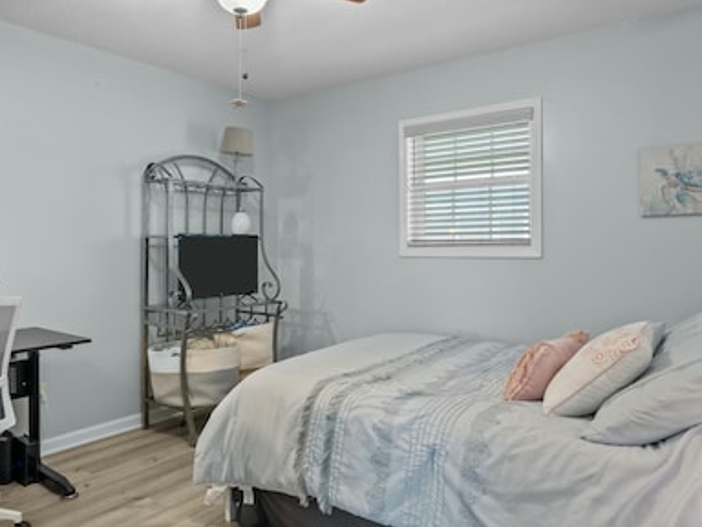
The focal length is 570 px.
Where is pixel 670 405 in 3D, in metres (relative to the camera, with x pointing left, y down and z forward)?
(-0.88, 0.40, 1.69)

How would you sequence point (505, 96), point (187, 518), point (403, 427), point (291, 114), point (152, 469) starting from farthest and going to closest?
point (291, 114) → point (505, 96) → point (152, 469) → point (187, 518) → point (403, 427)

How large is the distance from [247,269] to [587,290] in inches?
89.3

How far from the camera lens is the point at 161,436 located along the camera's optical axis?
11.9 feet

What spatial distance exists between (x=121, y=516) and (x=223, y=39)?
265 cm

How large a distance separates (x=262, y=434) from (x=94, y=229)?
1.97 meters

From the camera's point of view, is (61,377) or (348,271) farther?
(348,271)

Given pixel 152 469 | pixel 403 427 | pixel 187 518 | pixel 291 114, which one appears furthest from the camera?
pixel 291 114

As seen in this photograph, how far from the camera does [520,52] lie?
365 centimetres

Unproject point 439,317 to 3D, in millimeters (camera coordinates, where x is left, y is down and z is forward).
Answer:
(-586, 367, 3948)

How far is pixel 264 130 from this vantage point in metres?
4.72

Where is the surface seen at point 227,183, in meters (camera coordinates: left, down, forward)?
(0.97, -0.62, 4.39)

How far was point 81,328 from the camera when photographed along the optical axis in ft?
11.3

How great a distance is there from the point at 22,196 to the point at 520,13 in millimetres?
2919

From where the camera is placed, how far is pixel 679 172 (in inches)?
124

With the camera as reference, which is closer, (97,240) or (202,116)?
(97,240)

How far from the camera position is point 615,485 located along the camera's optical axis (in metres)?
1.64

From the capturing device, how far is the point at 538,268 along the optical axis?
361 cm

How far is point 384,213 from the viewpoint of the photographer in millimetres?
4195

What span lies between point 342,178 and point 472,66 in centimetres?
120

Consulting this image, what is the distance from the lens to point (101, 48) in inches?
137

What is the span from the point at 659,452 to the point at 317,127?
3464 millimetres

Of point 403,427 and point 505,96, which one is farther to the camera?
point 505,96
